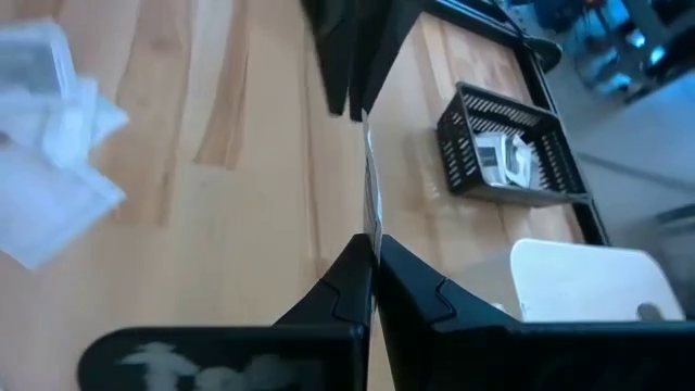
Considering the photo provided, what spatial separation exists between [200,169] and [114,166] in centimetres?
5.1

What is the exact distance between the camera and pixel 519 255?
0.263 meters

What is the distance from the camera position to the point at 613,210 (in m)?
2.201

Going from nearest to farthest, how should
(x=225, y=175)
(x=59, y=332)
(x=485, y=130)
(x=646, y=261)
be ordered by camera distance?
1. (x=59, y=332)
2. (x=225, y=175)
3. (x=646, y=261)
4. (x=485, y=130)

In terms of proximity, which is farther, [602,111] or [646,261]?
[602,111]

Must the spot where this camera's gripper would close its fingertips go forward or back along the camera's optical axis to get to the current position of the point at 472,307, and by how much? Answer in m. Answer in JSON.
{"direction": "back", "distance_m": 0.046}

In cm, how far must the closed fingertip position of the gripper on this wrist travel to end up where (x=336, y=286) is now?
3.9

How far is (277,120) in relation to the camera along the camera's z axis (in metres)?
0.293

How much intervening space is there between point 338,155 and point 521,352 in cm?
27.5

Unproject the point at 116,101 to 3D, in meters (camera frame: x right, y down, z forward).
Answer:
(-0.156, -0.062, 0.239)

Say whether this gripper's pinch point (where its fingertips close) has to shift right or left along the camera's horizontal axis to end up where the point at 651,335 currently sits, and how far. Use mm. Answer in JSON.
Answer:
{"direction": "right", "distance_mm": 20}

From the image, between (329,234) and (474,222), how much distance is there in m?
0.159

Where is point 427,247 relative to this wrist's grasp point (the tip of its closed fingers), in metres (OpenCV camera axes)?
(0.060, 0.028, 0.199)

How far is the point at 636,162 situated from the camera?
103.36 inches

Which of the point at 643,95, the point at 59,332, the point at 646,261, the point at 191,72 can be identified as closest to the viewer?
the point at 59,332

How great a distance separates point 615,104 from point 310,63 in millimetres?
3495

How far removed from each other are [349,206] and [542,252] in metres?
0.153

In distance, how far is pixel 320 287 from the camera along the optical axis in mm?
71

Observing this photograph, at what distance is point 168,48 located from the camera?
0.900ft

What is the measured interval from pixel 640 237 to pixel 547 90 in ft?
7.696

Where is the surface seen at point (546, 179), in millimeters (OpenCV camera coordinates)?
(226, -15, 396)

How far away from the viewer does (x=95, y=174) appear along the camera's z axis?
214mm

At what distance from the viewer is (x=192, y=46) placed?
0.285 metres

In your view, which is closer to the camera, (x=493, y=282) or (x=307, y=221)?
(x=493, y=282)

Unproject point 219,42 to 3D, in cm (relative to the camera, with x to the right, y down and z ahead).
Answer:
(-10.7, -12.8, 29.9)

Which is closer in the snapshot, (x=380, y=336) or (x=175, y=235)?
(x=175, y=235)

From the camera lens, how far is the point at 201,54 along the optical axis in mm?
286
